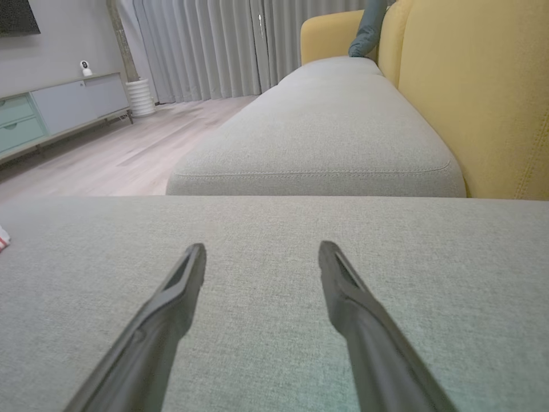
what depth is point (498, 216) at
Answer: 0.8 ft
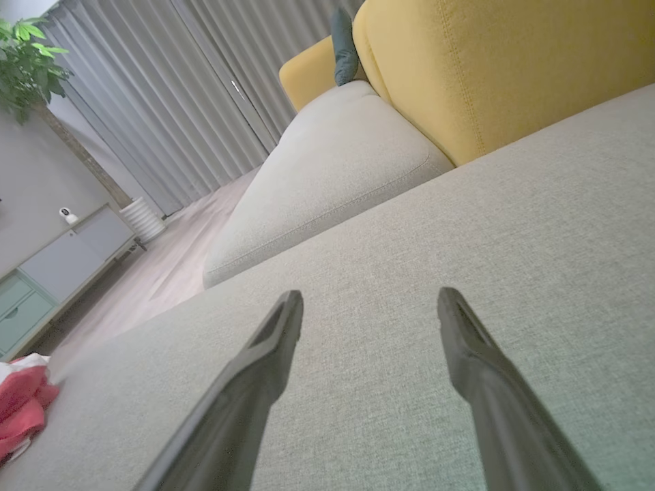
what depth is point (18, 134) at
Answer: 9.5 ft
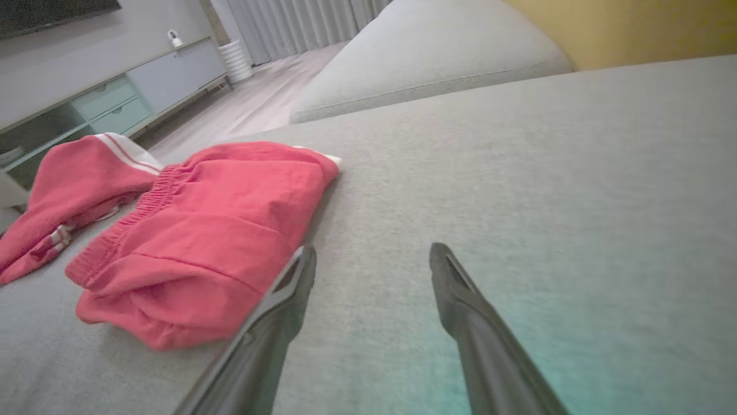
what depth is point (544, 58) at
Answer: 1.5 ft
